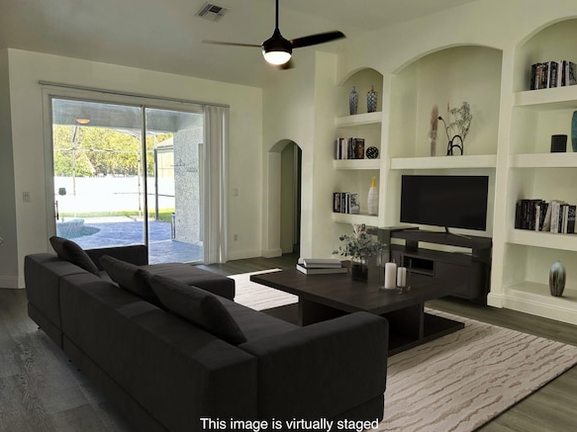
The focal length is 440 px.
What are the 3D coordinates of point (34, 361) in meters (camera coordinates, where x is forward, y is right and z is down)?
(3.17, -1.81, 1.04)

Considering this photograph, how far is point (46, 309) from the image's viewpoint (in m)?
3.29

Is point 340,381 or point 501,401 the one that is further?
point 501,401

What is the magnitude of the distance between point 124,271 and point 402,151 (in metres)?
4.07

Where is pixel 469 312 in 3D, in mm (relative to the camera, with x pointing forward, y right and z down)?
(4411, 1802, 965)

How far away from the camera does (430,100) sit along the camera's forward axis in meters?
5.64

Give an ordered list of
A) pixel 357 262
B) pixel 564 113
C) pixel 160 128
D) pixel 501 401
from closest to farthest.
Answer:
pixel 501 401, pixel 357 262, pixel 564 113, pixel 160 128

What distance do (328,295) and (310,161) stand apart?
10.6 feet

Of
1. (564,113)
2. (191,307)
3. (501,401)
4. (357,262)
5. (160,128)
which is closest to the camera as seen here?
(191,307)

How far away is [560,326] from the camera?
13.1 feet

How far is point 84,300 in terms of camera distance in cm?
259

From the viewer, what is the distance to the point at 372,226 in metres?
5.81

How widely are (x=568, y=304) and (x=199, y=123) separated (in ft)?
17.1

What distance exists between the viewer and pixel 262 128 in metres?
7.28

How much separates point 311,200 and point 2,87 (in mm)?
3965

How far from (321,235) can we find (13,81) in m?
4.24

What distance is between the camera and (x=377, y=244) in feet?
11.9

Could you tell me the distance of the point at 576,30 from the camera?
4366mm

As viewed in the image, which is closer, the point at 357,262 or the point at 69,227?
the point at 357,262

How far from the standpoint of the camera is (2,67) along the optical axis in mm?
5033

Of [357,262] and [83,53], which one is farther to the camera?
[83,53]

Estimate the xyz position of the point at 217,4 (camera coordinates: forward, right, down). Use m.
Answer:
(4.81, -0.77, -2.30)

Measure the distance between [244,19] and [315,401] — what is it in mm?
4536
